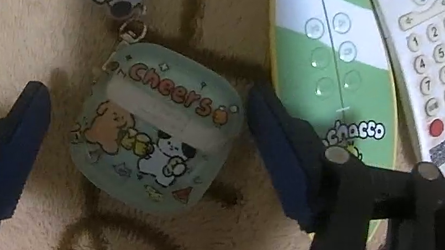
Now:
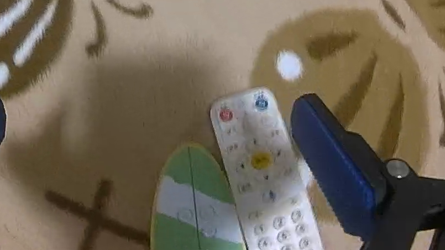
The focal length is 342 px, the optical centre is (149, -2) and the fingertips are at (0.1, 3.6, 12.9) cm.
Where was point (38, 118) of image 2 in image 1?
out of view
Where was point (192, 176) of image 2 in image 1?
out of view
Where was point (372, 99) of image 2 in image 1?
out of view
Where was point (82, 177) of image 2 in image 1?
out of view
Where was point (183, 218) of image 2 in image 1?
[312, 34]
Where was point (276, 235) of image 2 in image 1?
[432, 51]
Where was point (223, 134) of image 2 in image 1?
out of view
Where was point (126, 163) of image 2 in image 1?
out of view
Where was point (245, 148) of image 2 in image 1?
out of view
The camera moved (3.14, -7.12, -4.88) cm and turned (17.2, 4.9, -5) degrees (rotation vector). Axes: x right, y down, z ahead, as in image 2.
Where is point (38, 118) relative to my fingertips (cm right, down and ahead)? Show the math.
Same point in image 1: out of view, so can't triangulate
Depth ~ 20.6 cm
Right of the camera ~ -7.3 cm
Down from the camera ~ 7.9 cm
From the fingertips = (right, down, depth) - fingertips = (-7.3, 7.9, 20.6) - (0.1, 3.6, 12.9) = (-7.4, 4.3, 7.7) cm
Would the fingertips close on that exact spot? no
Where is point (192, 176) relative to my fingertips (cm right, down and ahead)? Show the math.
Same point in image 1: out of view, so can't triangulate
Depth ~ 18.0 cm
Right of the camera ~ 2.5 cm
Down from the camera ~ 10.4 cm
From the fingertips = (right, down, depth) - fingertips = (2.5, 10.4, 18.0) - (0.1, 3.6, 12.9) = (2.4, 6.8, 5.1) cm
Would the fingertips close on that exact spot? no
